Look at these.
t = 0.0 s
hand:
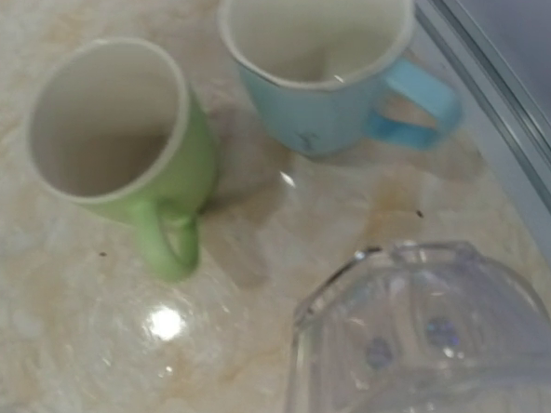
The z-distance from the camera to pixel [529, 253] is 264 mm.
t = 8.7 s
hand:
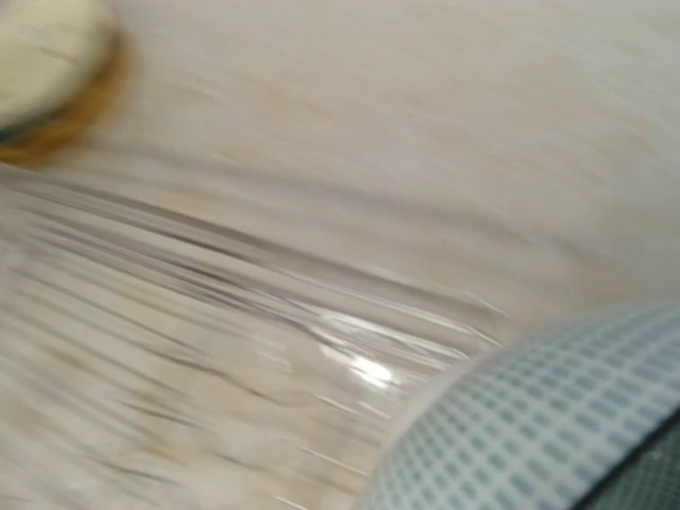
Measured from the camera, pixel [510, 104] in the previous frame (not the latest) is 289 mm away.
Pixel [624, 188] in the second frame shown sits 335 mm from the camera.
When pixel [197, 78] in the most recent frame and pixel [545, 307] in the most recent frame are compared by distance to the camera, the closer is pixel [545, 307] in the most recent frame.
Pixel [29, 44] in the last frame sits 481 mm from the camera.
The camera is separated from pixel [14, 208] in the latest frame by 462 mm.
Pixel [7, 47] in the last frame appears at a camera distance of 487 mm.
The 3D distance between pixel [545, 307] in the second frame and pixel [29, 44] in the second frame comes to 526 mm.
